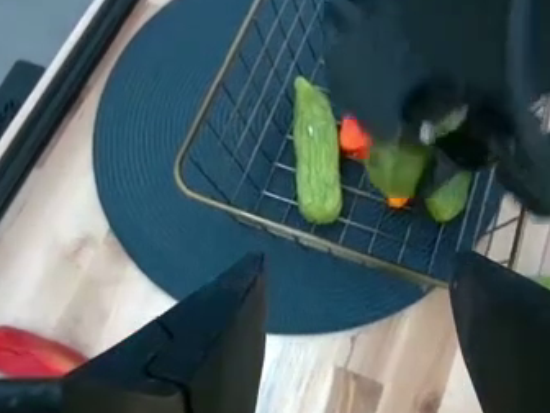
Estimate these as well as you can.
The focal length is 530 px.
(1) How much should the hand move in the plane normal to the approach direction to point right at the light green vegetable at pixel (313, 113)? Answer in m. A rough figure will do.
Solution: To center the light green vegetable at pixel (313, 113) on the tool axis, the gripper moves 0.01 meters left and 0.04 meters down.
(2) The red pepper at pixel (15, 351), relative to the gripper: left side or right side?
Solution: From the hand's current position, the red pepper at pixel (15, 351) is to the left.
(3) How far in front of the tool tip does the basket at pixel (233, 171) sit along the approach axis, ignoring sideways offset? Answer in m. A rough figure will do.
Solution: In the pointing direction, the distance still to close between the jaws and the basket at pixel (233, 171) is 0.35 meters.
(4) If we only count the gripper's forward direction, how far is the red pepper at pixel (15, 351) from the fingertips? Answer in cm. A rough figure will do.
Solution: Along the tool axis, the red pepper at pixel (15, 351) sits beyond the tool tip by 23 centimeters.
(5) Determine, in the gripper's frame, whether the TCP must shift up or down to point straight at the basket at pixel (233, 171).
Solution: To aim directly at the basket at pixel (233, 171), the end effector must shift, in its own frame, down.
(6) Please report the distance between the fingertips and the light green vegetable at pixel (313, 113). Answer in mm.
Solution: From the fingertips, the distance to the light green vegetable at pixel (313, 113) comes to 352 millimeters.
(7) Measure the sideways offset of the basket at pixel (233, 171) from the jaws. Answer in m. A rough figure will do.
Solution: The TCP must translate sideways to align with the basket at pixel (233, 171), by 0.08 meters left.
